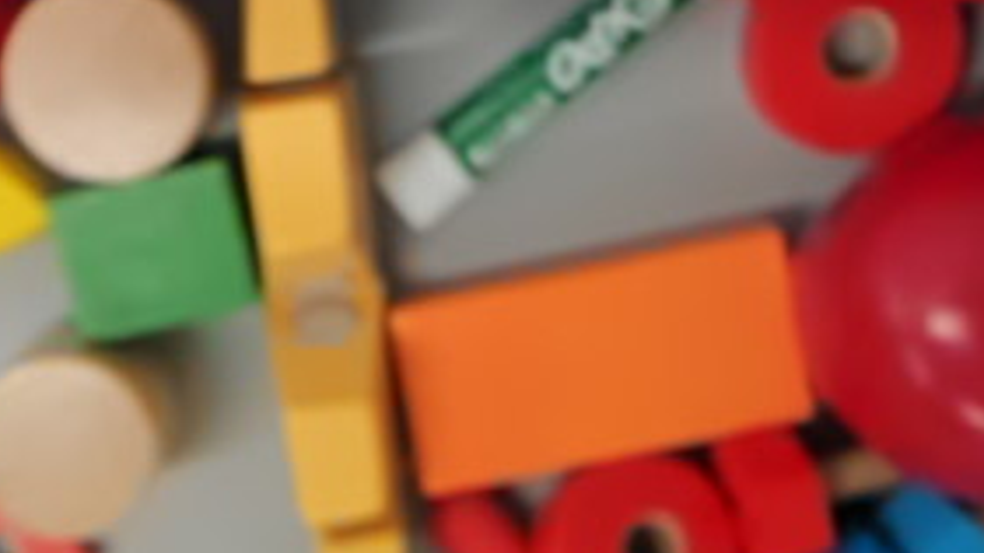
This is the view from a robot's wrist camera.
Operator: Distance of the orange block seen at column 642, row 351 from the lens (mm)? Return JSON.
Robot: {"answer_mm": 399}
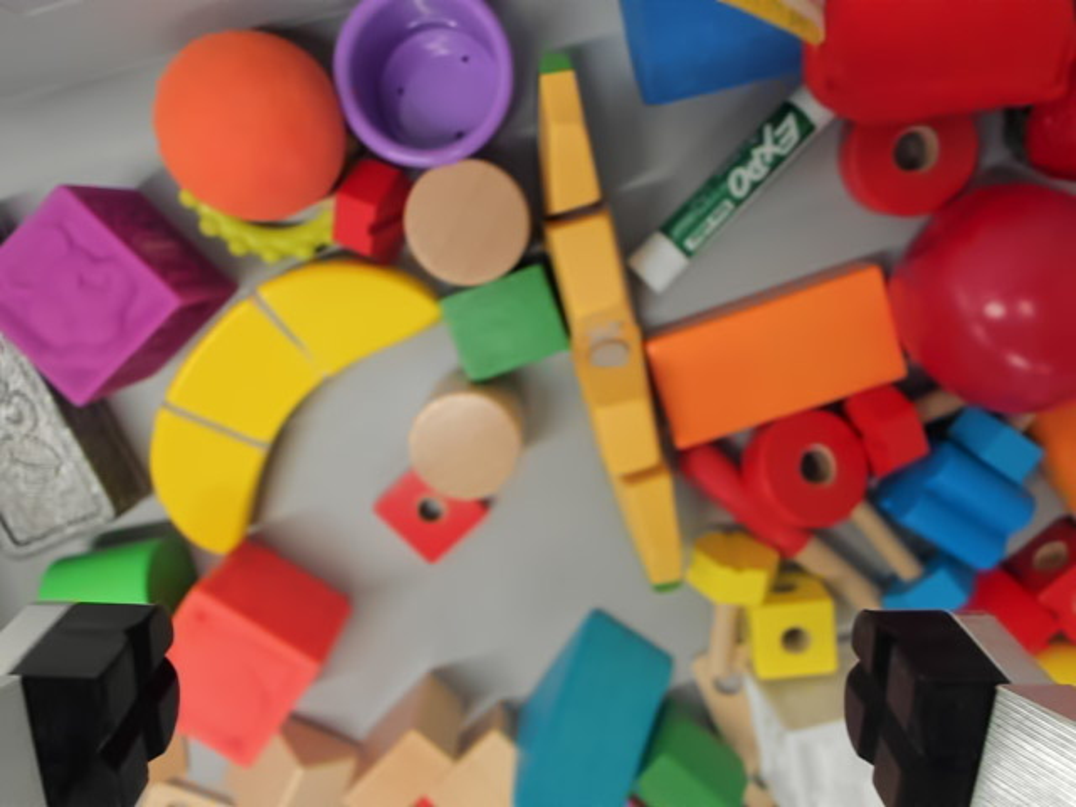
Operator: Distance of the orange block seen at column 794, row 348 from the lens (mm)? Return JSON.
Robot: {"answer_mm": 322}
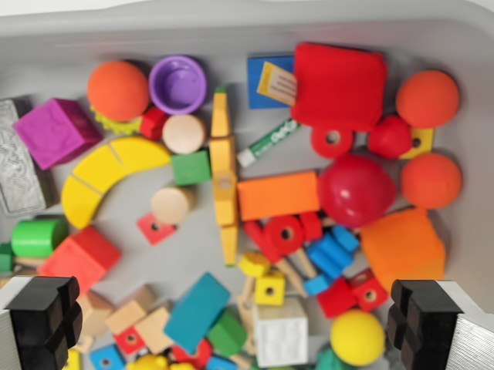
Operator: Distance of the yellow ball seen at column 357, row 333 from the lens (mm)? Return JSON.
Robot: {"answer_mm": 442}
